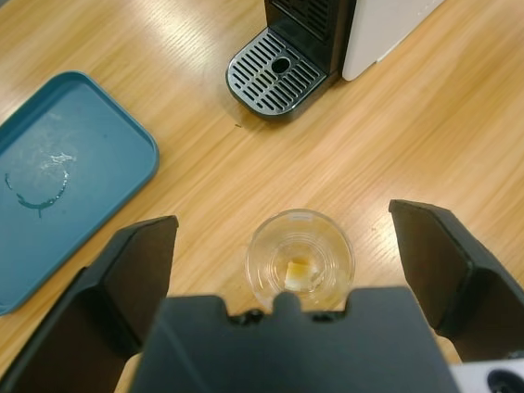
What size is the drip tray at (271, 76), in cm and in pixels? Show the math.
Physical size ≈ 7.4 cm
Edges: (245, 103), (297, 50)
Size in the image = √((297 − 245)² + (103 − 50)²) = 74 px
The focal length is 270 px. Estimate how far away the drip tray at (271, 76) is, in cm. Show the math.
Depth = focal length × physical size / size in the image = 270 × 7.4 / 74 = 27.0 cm
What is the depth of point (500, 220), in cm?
25.9
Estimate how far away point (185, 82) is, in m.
0.300
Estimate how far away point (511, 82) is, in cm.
28.2
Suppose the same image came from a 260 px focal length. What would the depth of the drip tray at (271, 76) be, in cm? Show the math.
Depth = focal length × physical size / size in the image = 260 × 7.4 / 74 = 26.0 cm
